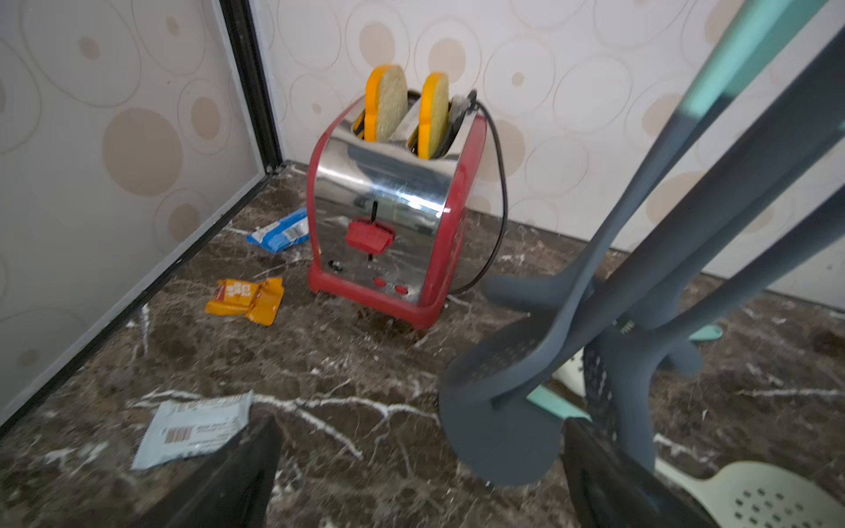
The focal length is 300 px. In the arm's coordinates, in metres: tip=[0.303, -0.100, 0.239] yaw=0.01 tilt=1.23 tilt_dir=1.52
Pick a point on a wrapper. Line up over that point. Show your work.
Wrapper: pixel (196, 429)
Going straight down, the gripper lands at: (378, 513)
Error right in the picture ≈ -0.172 m
Error up in the picture ≈ 0.054 m
Picture right, in the arm's axes = (cos(yaw), sin(yaw)) = (cos(0.01), sin(0.01)) = (1.000, 0.010)
Picture up, in the arm's axes = (-sin(yaw), cos(yaw)) = (-0.010, 1.000)
Move = error right × picture right + error up × picture up = -0.172 × (1.000, 0.010) + 0.054 × (-0.010, 1.000) = (-0.173, 0.052) m
New position = tip + move = (0.303, -0.100) + (-0.173, 0.052) = (0.130, -0.048) m
Distance to move = √((-0.173)² + 0.052²) = 0.181 m
Lined up to begin with (within 0.02 m)? 0.181 ≥ 0.02, so no
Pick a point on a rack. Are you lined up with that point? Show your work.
Rack: pixel (503, 439)
Going straight down, the gripper lands at: (378, 513)
Error right in the picture ≈ 0.127 m
Error up in the picture ≈ 0.059 m
Picture right, in the arm's axes = (cos(yaw), sin(yaw)) = (cos(0.01), sin(0.01)) = (1.000, 0.010)
Picture up, in the arm's axes = (-sin(yaw), cos(yaw)) = (-0.010, 1.000)
Move = error right × picture right + error up × picture up = 0.127 × (1.000, 0.010) + 0.059 × (-0.010, 1.000) = (0.126, 0.060) m
New position = tip + move = (0.303, -0.100) + (0.126, 0.060) = (0.429, -0.040) m
Distance to move = √(0.126² + 0.060²) = 0.140 m
Lined up (within 0.02 m)? 0.140 ≥ 0.02, so no
